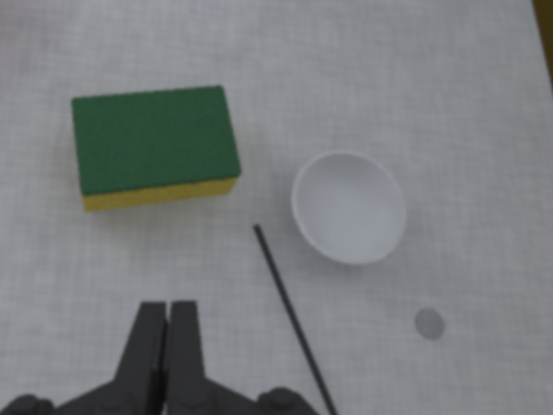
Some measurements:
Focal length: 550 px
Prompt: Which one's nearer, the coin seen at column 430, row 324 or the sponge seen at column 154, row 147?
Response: The sponge is closer.

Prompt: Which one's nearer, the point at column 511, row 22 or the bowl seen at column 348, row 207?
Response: The bowl seen at column 348, row 207 is closer.

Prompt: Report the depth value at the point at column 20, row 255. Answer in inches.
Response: The camera is 13.2 in from the point at column 20, row 255.

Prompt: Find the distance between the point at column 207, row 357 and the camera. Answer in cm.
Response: About 35.1 cm.

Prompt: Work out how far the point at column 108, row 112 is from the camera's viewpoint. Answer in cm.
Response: 33.7 cm.

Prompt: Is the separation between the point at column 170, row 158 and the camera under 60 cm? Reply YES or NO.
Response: YES

